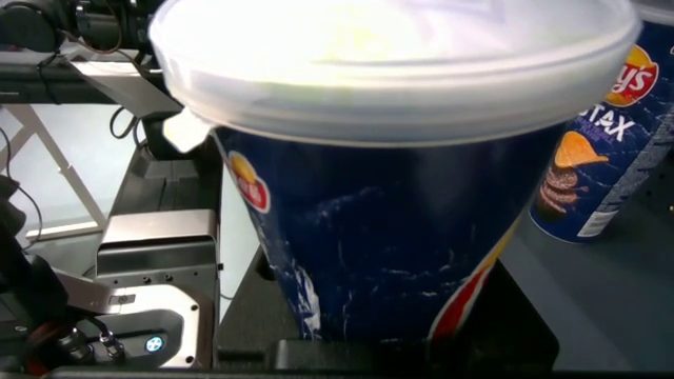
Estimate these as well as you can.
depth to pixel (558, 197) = 291 millimeters
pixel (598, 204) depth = 274 millimeters
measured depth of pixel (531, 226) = 321 millimeters
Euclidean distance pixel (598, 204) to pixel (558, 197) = 28 millimeters
